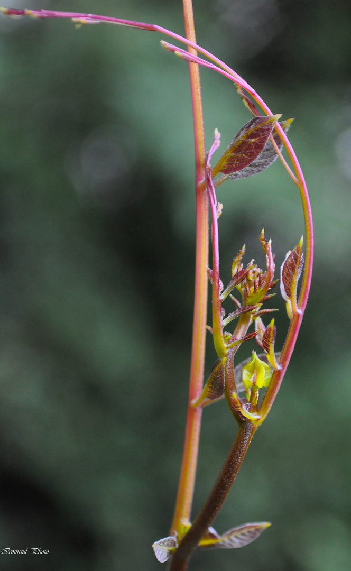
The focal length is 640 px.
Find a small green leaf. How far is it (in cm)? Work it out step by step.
Pixel: (246, 145)
Edges: (213, 176), (274, 114)
Apparent span = √((274 - 213)² + (176 - 114)²) = 87 px
True span ≈ 2.4 cm
Depth = focal length × true span / apparent span = 640 × 2.4 / 87 = 17.7 cm
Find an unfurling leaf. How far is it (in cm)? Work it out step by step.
Pixel: (292, 277)
Edges: (289, 319), (301, 236)
Apparent span = √((301 - 289)² + (319 - 236)²) = 84 px
True span ≈ 2.2 cm
Depth = focal length × true span / apparent span = 640 × 2.2 / 84 = 16.8 cm
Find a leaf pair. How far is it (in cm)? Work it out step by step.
Pixel: (214, 540)
Edges: (153, 551), (270, 525)
Apparent span = √((270 - 153)² + (551 - 525)²) = 120 px
True span ≈ 3.5 cm
Depth = focal length × true span / apparent span = 640 × 3.5 / 120 = 18.7 cm
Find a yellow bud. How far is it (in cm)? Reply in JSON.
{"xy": [256, 373], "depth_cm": 17.1}
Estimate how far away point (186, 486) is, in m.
0.189
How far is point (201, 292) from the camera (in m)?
0.182
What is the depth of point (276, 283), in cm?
16.8
